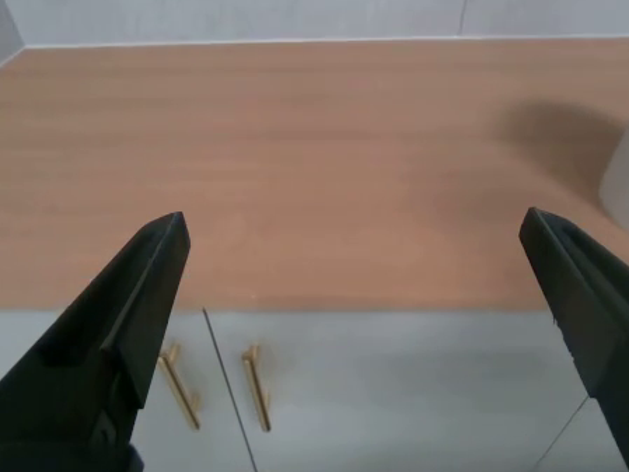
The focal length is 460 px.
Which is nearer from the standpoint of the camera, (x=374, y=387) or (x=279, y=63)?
(x=374, y=387)

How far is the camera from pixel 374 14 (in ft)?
2.70

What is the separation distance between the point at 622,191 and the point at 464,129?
0.21 meters

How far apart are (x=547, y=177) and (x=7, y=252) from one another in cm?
55.3

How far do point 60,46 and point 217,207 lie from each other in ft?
2.08

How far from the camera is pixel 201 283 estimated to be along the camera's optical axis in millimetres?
395

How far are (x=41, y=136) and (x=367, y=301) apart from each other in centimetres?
49.4

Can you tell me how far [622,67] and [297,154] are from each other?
1.911 ft

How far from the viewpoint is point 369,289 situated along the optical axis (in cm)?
38.4

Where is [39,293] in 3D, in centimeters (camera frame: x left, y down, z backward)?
(23.5, 4.9, -39.7)

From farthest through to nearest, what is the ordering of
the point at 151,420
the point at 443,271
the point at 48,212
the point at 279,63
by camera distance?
the point at 279,63, the point at 151,420, the point at 48,212, the point at 443,271

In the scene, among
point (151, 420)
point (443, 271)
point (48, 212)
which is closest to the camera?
point (443, 271)

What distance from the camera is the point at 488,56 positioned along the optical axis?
2.597 ft

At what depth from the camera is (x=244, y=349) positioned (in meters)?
0.46

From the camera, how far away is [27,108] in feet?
2.21

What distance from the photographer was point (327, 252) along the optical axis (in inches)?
16.46

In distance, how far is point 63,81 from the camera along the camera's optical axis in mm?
748

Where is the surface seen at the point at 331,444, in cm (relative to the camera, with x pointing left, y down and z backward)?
(-2.3, 29.0, -63.4)

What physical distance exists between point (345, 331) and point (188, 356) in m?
0.17

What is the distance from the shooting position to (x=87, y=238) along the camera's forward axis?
0.45m

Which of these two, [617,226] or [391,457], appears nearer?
[617,226]

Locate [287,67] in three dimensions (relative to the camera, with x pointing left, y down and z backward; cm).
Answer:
(4.4, -27.6, -76.7)

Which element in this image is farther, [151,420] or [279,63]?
[279,63]
